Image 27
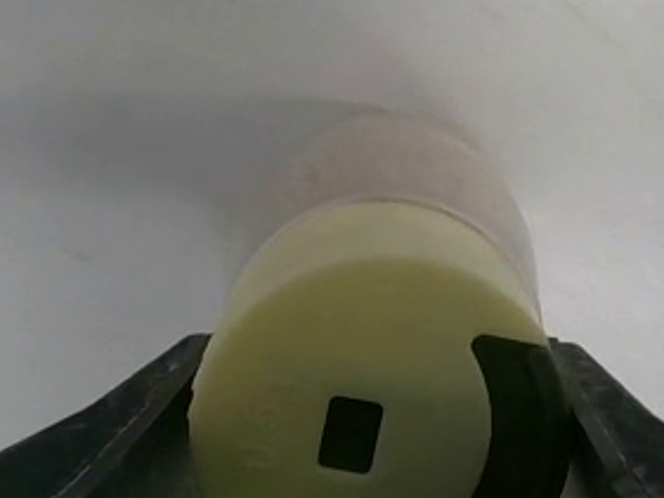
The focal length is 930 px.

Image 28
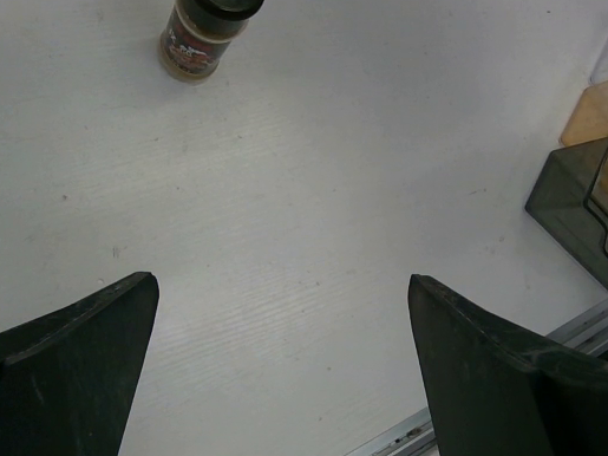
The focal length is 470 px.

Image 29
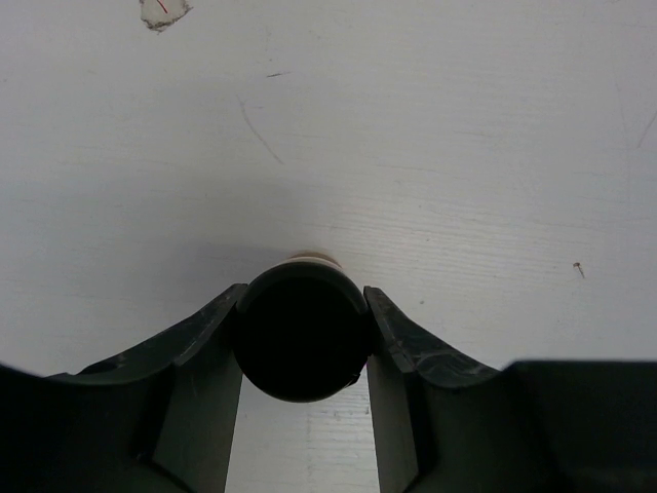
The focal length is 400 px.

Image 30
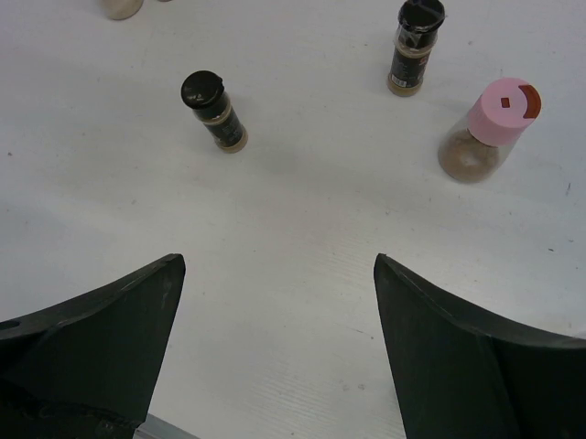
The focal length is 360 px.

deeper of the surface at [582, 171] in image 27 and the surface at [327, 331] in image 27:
The surface at [582, 171] in image 27.
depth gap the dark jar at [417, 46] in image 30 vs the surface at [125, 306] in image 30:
24.0 centimetres.
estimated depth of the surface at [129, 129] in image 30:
45.8 centimetres.
